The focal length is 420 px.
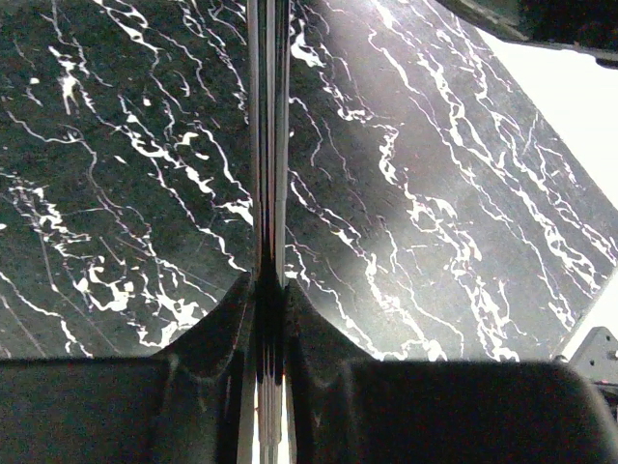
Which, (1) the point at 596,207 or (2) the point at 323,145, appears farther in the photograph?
(1) the point at 596,207

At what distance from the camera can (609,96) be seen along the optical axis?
1.679 feet

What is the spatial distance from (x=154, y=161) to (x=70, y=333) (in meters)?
0.154

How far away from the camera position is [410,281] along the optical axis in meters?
0.417

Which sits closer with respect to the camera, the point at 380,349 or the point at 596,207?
the point at 380,349

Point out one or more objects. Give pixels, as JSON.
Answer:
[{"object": "thin metal shaft", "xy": [268, 145]}]

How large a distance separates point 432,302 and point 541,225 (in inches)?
7.23

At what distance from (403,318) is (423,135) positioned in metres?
0.201

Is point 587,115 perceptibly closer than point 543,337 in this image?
No

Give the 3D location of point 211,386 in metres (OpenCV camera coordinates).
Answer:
(-0.010, 0.015, 0.041)

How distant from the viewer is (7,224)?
0.973 feet

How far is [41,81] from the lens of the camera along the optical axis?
33.1cm

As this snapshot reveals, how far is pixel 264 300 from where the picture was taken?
118 millimetres

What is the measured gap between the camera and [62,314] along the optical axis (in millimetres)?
297

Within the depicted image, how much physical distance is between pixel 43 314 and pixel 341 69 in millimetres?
364

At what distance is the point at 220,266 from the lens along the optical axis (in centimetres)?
35.1

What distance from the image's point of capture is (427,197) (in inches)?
17.72

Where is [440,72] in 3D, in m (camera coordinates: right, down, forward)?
(0.153, -0.186, 0.501)
